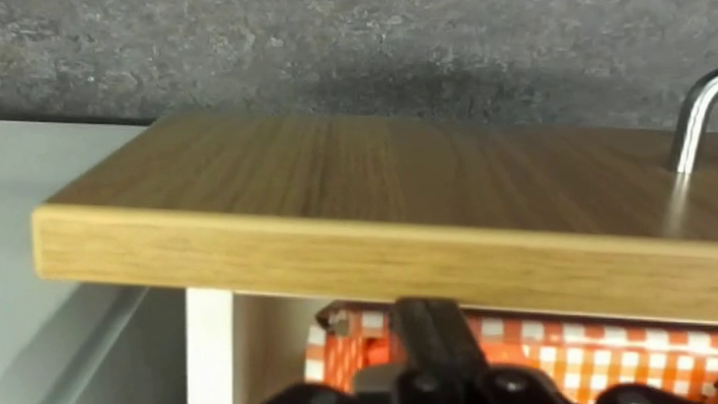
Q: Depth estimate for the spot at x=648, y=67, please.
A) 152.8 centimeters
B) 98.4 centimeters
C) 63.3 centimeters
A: B
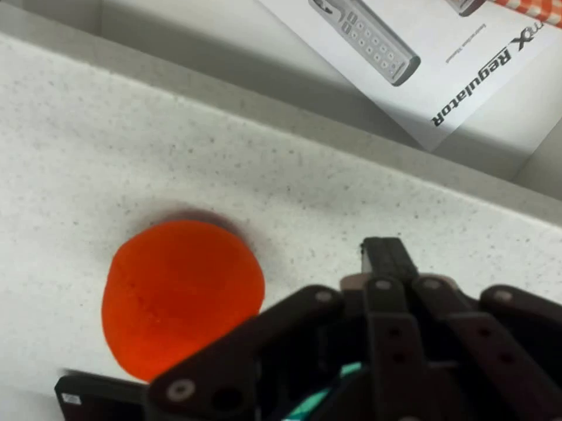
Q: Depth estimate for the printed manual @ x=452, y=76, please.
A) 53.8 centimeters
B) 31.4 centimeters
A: B
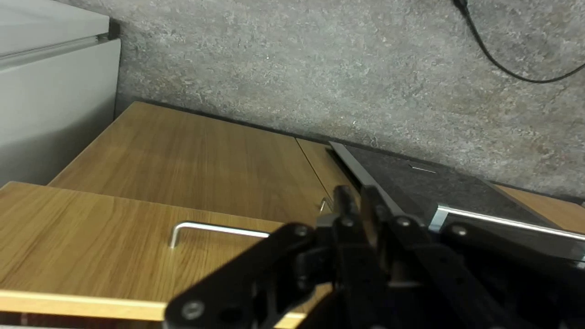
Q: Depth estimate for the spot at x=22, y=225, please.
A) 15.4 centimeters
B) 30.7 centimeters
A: B
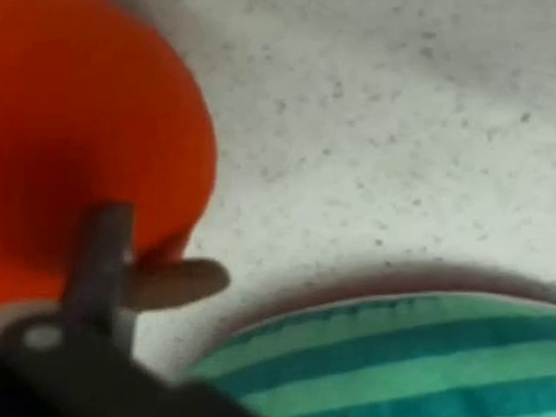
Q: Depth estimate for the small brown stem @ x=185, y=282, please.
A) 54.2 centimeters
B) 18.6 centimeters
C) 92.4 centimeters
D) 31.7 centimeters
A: B
